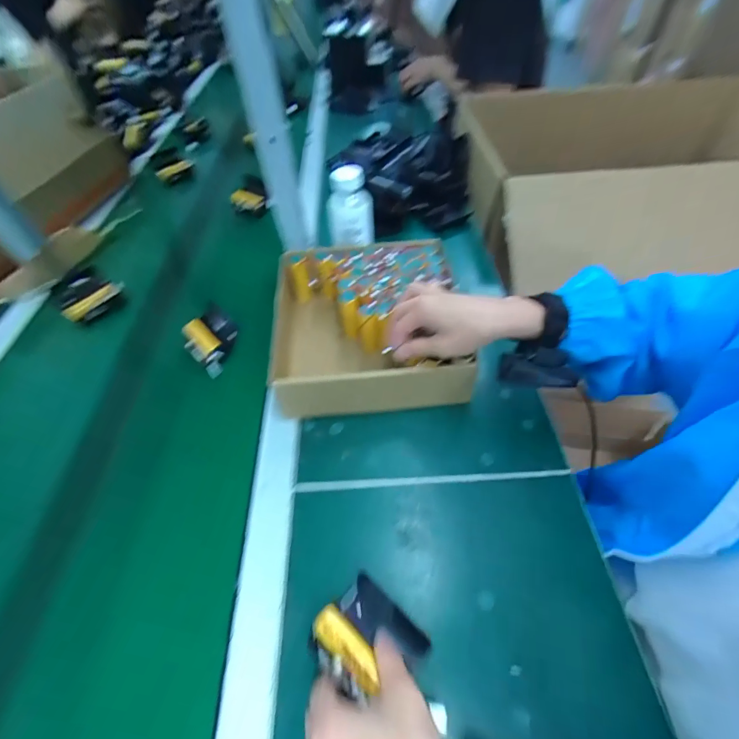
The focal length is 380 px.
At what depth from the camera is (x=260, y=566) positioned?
37.6cm

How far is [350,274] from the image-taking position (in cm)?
50.3

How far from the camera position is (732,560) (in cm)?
22.3

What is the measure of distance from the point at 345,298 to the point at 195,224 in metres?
0.667

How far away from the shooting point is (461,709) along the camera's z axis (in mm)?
294

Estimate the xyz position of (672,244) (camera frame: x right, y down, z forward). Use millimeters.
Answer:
(541, -224, 672)

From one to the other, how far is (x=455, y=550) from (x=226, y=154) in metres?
1.481

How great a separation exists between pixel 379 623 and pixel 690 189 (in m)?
0.780

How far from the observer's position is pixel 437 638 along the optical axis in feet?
1.065

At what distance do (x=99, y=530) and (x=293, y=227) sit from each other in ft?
1.721

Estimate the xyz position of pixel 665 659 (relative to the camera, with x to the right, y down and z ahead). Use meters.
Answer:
(0.225, 0.221, 0.286)

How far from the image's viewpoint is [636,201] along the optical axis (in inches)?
24.43

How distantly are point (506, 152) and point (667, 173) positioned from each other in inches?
24.35

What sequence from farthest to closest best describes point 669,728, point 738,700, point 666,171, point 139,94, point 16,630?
point 139,94 > point 666,171 > point 16,630 > point 669,728 > point 738,700

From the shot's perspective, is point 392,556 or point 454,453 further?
point 454,453

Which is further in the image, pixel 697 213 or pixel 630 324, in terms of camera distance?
pixel 697 213

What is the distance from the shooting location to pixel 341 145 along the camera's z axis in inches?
47.34

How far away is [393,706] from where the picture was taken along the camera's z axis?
0.767 ft

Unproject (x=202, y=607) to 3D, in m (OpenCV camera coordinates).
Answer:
(-0.193, 0.276, 0.436)

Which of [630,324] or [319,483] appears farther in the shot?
[319,483]

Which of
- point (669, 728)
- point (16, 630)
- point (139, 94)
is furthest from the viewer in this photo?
point (139, 94)

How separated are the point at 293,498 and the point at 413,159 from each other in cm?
67.4

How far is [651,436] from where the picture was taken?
39.49 inches
